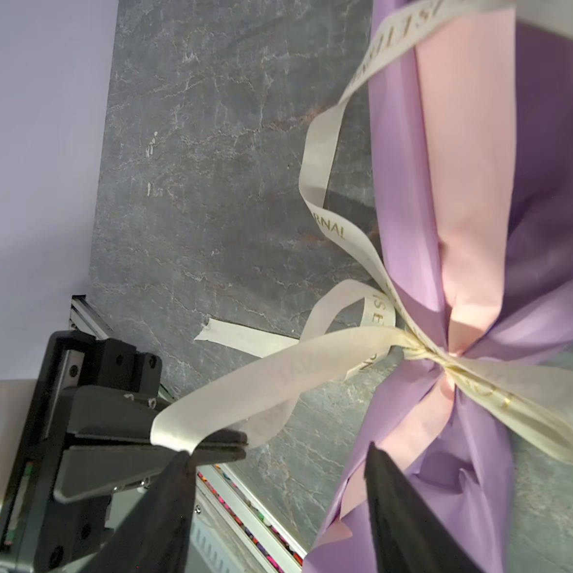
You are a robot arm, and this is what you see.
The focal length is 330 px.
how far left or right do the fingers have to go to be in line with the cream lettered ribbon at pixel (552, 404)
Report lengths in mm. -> right by 109
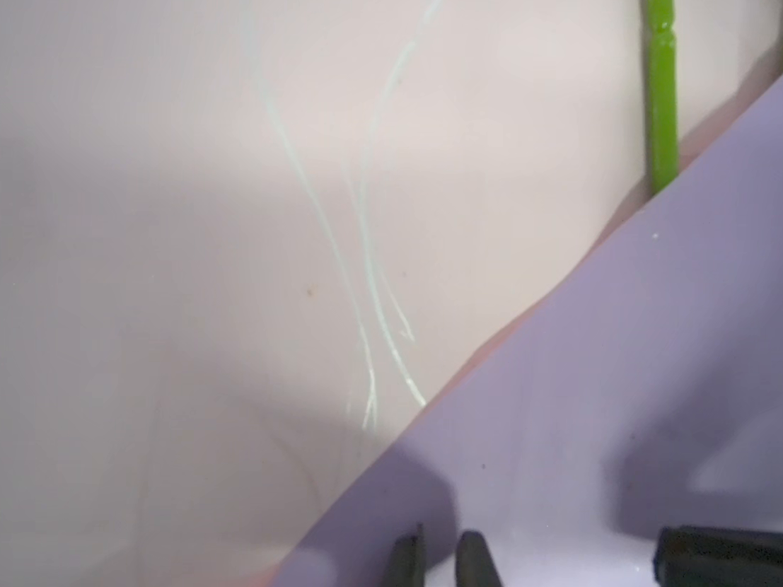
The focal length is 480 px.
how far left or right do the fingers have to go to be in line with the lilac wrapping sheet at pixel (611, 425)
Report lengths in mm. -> right by 43
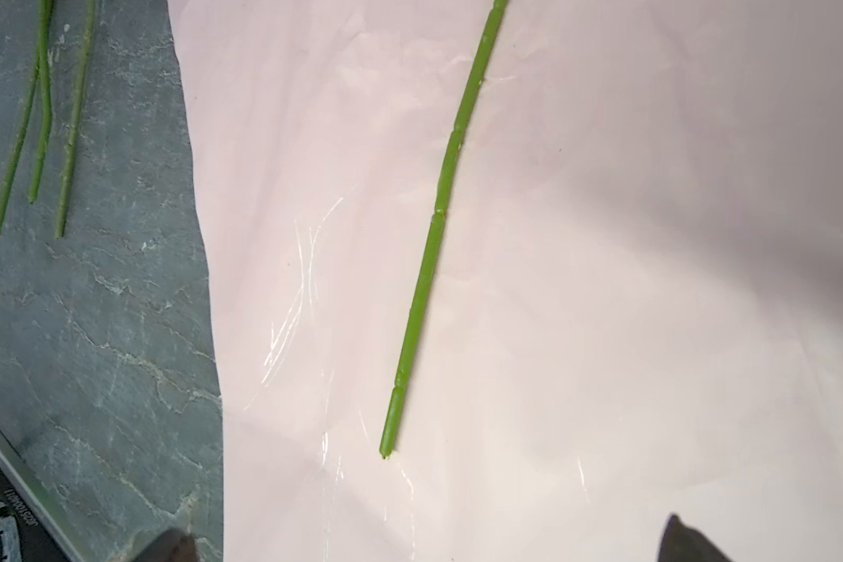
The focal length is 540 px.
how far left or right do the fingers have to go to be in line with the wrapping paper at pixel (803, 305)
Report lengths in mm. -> right by 122
